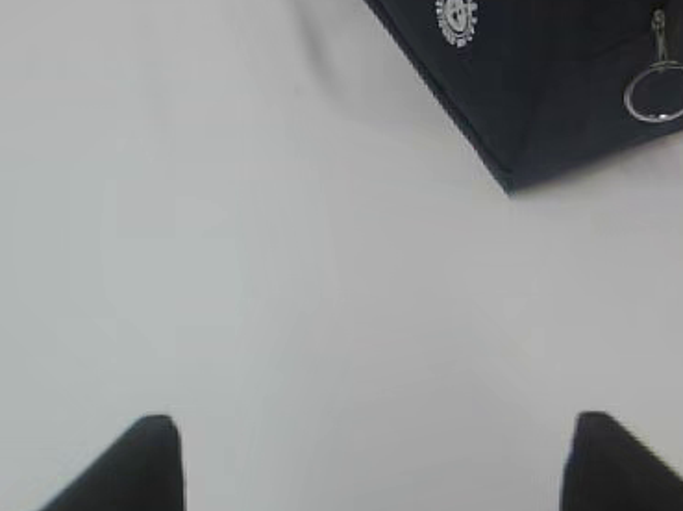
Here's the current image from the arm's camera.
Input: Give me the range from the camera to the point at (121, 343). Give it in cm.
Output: 41.4
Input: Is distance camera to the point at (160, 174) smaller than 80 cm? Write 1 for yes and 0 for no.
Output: 1
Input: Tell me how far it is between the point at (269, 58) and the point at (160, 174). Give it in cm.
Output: 8.7
